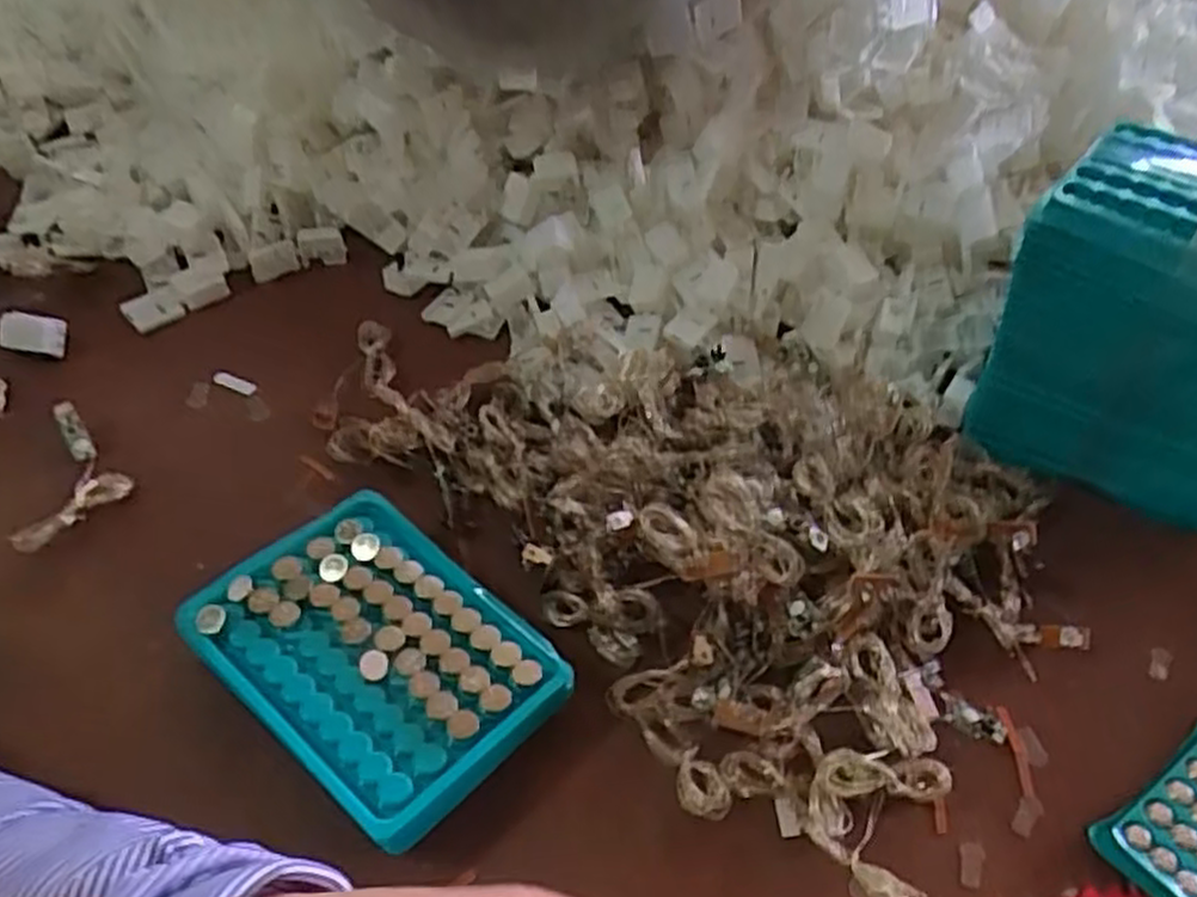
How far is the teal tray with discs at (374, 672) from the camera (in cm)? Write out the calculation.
Edge pixels: (254, 552), (479, 788)
Actual size ≈ 13.2 cm
Apparent size = √((479 − 254)² + (788 − 552)²) = 326 px
Focal length ≈ 880 px
Depth = focal length × actual size ÷ apparent size = 880 × 13.2 ÷ 326 = 35.6 cm
